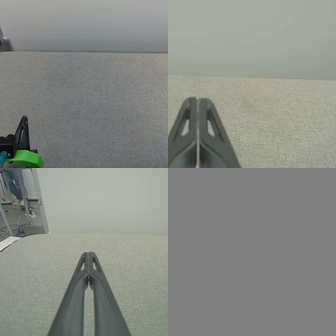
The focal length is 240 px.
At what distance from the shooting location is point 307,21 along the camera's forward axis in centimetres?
66.5

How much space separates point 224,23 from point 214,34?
0.042m

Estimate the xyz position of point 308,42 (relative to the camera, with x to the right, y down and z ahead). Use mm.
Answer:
(144, -110, 692)

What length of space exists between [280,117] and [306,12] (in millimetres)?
378

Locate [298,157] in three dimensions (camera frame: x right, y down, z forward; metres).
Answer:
(0.052, 0.086, 0.301)

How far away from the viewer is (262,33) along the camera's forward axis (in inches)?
26.54

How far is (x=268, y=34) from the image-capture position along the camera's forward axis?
0.675 meters

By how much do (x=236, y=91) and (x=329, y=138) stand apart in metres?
0.163

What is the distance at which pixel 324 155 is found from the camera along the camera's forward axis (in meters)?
0.310

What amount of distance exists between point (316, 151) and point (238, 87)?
18.1cm

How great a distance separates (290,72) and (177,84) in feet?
1.283

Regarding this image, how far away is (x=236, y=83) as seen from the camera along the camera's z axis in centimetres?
46.3

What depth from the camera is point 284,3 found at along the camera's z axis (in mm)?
638

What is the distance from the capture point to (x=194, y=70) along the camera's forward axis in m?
0.722

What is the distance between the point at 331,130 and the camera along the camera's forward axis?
0.353m

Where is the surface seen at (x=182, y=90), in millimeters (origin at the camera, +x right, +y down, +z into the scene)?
(-122, 13, 412)

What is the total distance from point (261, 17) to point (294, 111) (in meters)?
0.345

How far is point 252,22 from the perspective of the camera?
65.8 cm
